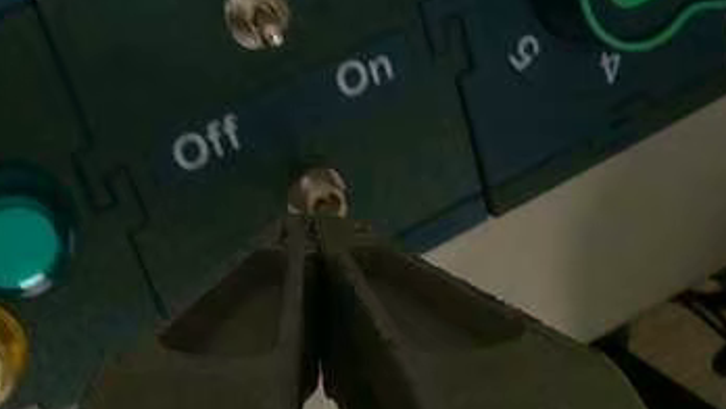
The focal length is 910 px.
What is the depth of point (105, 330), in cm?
23.3
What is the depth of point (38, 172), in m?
0.217
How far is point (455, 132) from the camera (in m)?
0.258
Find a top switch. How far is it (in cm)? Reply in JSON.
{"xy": [259, 15], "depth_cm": 22.7}
